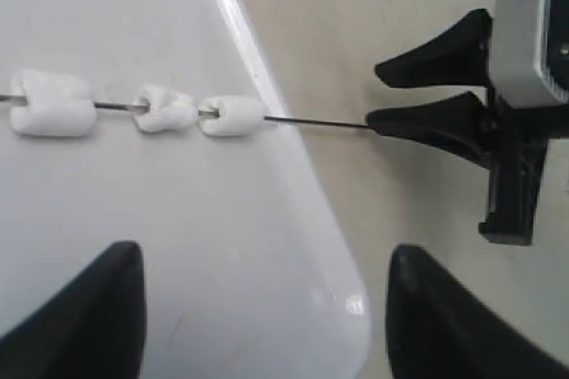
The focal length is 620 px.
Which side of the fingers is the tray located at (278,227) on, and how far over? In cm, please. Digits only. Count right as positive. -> 0.5
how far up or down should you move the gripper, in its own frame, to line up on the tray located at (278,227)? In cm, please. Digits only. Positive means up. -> -7.7
